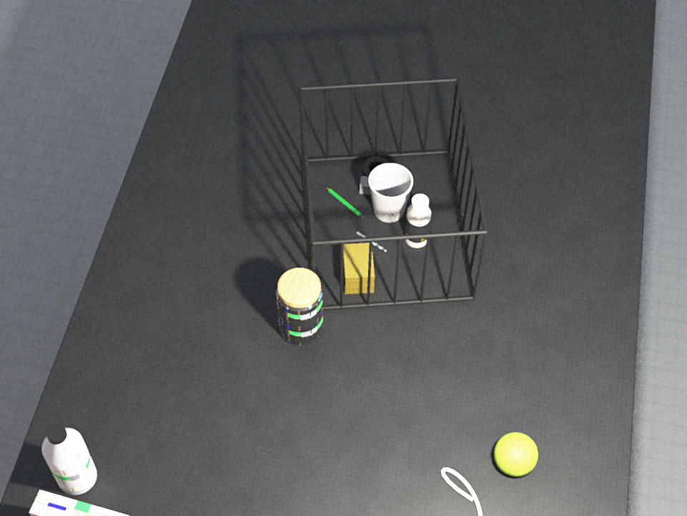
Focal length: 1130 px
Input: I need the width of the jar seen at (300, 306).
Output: 0.08 metres
